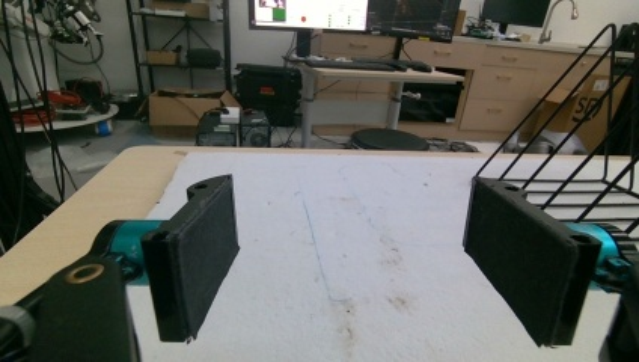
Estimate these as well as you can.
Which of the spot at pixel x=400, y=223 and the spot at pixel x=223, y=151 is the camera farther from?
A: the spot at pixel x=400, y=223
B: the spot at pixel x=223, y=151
B: the spot at pixel x=223, y=151
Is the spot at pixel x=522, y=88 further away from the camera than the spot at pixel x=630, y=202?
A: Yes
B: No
A: Yes
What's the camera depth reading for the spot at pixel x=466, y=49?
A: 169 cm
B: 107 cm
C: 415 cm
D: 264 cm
D: 264 cm
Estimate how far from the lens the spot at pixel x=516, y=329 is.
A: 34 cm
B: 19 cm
B: 19 cm
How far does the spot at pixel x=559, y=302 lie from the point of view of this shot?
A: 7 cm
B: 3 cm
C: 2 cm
A: 7 cm
